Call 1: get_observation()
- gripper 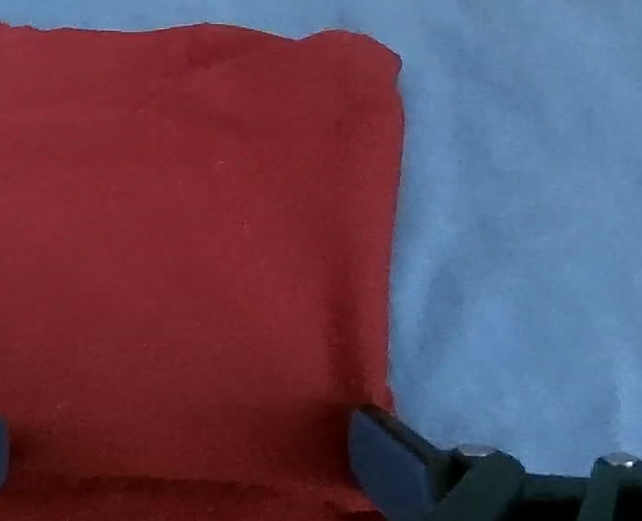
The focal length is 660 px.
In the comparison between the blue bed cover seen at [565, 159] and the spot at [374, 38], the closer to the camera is the blue bed cover seen at [565, 159].
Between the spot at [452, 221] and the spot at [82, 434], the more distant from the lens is the spot at [452, 221].
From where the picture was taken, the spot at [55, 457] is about thirteen centimetres away.
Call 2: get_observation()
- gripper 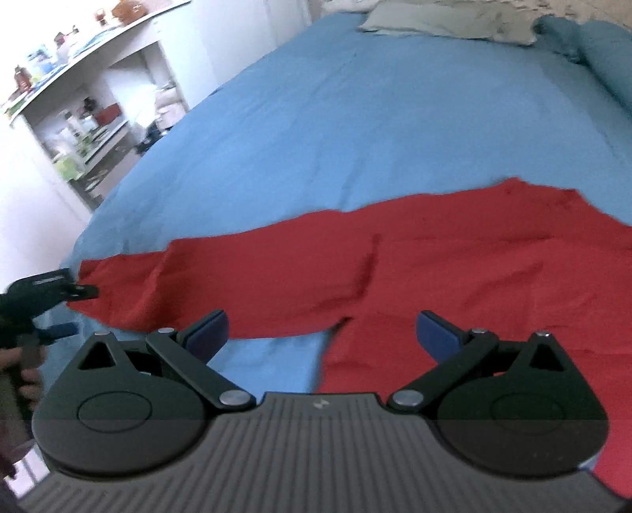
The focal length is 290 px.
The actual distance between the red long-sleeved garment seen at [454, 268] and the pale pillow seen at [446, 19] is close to one hundred centimetres.
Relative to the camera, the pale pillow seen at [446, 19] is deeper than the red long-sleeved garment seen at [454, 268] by forty-six centimetres.
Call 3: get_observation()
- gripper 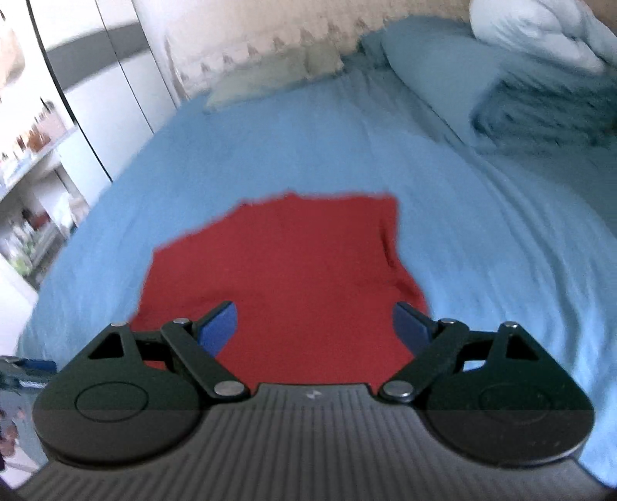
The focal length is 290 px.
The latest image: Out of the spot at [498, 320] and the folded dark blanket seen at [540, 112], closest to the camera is the spot at [498, 320].
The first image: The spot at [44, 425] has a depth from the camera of thirteen centimetres.
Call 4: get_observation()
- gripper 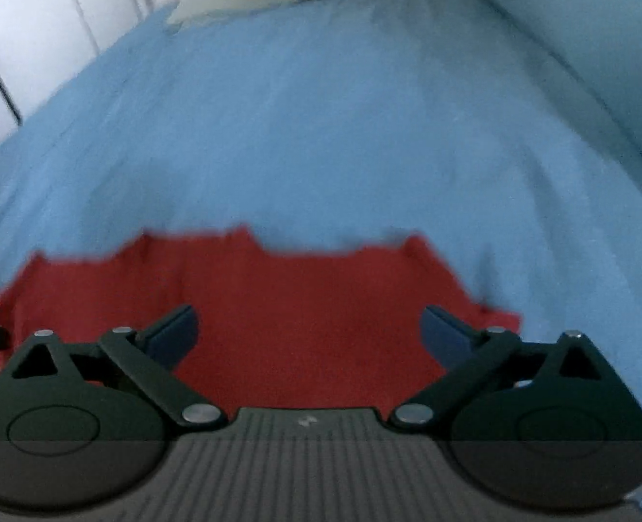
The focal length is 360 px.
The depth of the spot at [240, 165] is thirty-four centimetres.
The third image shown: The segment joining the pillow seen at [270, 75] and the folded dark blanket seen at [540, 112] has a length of one hundred eight centimetres.
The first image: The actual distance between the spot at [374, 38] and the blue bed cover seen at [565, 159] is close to nine centimetres.
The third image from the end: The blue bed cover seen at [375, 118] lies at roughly forty-seven centimetres from the camera.
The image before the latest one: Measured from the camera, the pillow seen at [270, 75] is one hundred eleven centimetres away.
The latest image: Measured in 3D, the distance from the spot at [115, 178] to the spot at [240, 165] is seventeen centimetres.
